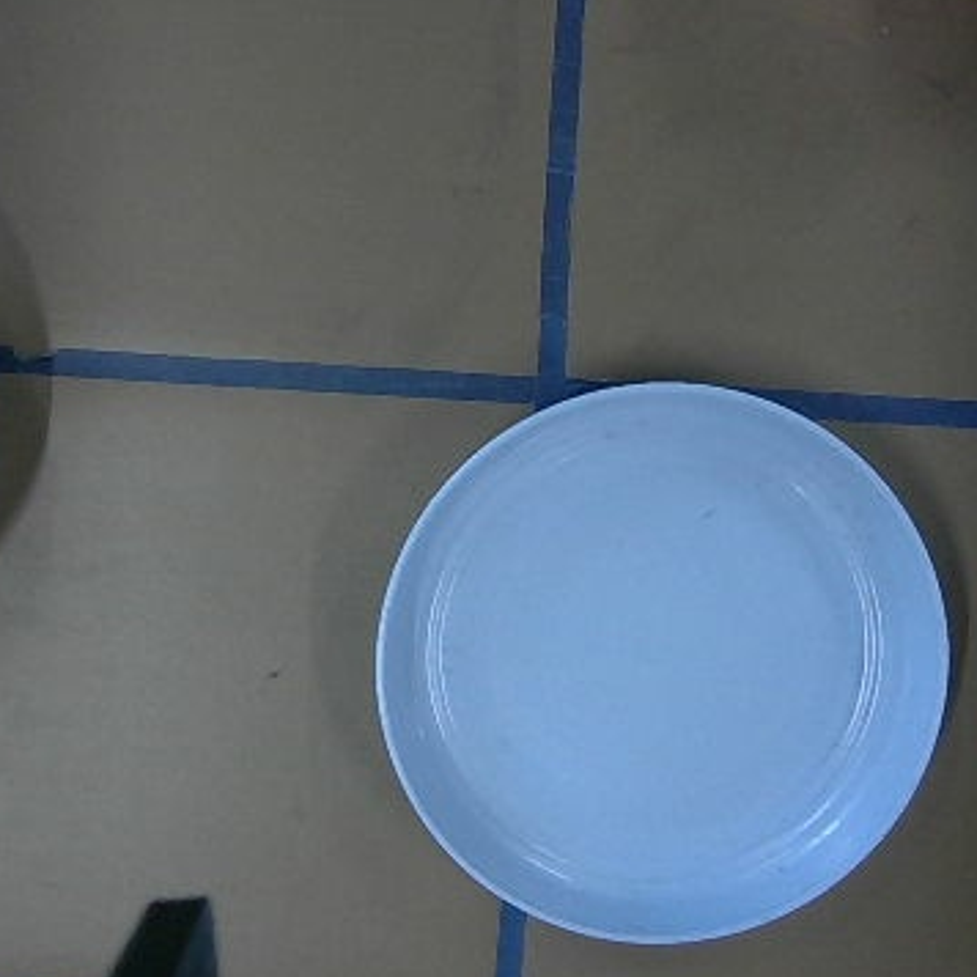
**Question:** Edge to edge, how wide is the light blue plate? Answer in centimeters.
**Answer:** 20.3cm

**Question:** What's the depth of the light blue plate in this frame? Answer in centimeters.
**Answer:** 46.7cm

